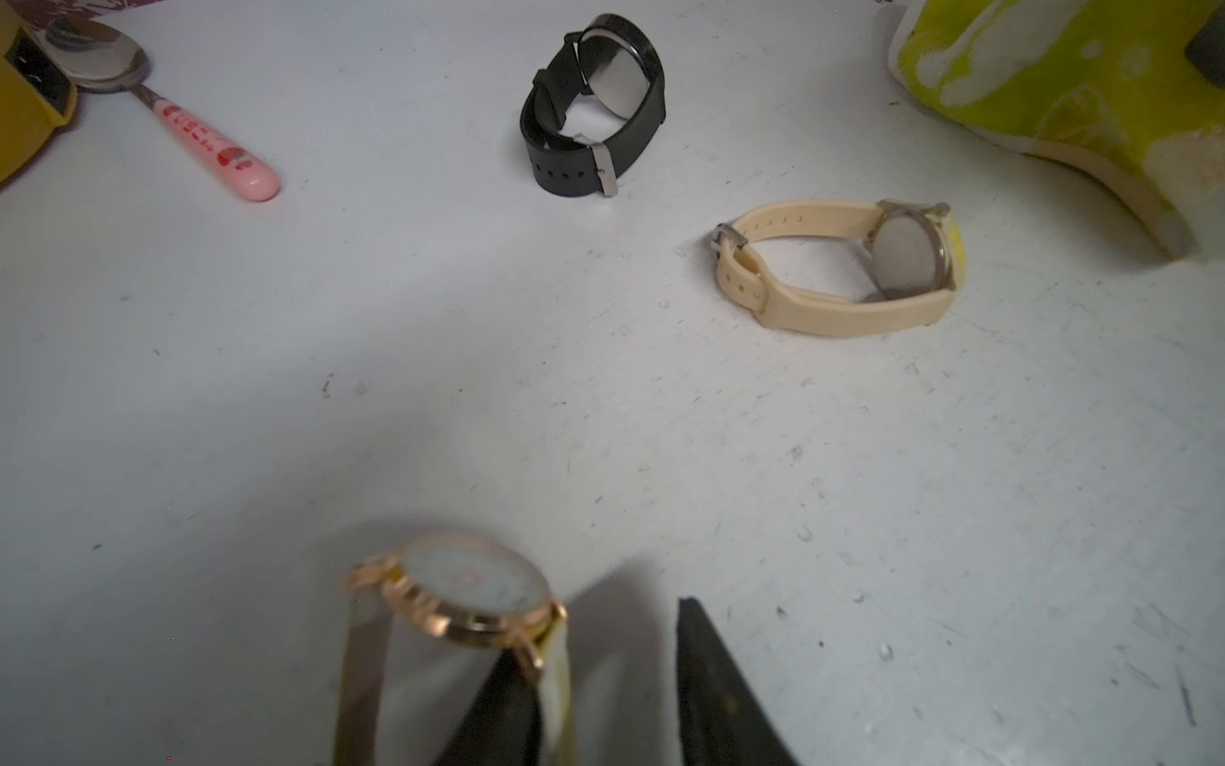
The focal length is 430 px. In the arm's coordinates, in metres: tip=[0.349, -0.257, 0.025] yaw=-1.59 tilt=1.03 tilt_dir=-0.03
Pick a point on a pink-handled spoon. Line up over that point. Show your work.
Pink-handled spoon: at (99, 57)
Spot straight below the gripper: (609, 622)
Error right in the image ~ -0.246 m
Error up in the image ~ 0.225 m
Image right, in the arm's axes = (cos(yaw), sin(yaw)) = (cos(-1.59), sin(-1.59)) = (-0.019, -1.000)
Image up, in the arm's axes = (-sin(yaw), cos(yaw)) = (1.000, -0.019)
Move = error right * image right + error up * image up = -0.246 * (-0.019, -1.000) + 0.225 * (1.000, -0.019) = (0.230, 0.242) m
Goal = tip + move = (0.349, -0.257) + (0.230, 0.242) = (0.579, -0.015) m
Length of the move = sqrt(0.230**2 + 0.242**2) = 0.334 m
Lined up before moving (within 0.02 m)? 0.334 >= 0.02, so no
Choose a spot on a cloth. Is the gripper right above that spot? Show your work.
Cloth: at (1074, 81)
Spot straight below the gripper: (609, 622)
Error right in the image ~ 0.180 m
Error up in the image ~ 0.168 m
Image right, in the arm's axes = (cos(yaw), sin(yaw)) = (cos(-1.59), sin(-1.59)) = (-0.019, -1.000)
Image up, in the arm's axes = (-sin(yaw), cos(yaw)) = (1.000, -0.019)
Move = error right * image right + error up * image up = 0.180 * (-0.019, -1.000) + 0.168 * (1.000, -0.019) = (0.165, -0.183) m
Goal = tip + move = (0.349, -0.257) + (0.165, -0.183) = (0.514, -0.440) m
Length of the move = sqrt(0.165**2 + (-0.183)**2) = 0.246 m
Lined up (within 0.02 m)? 0.246 >= 0.02, so no
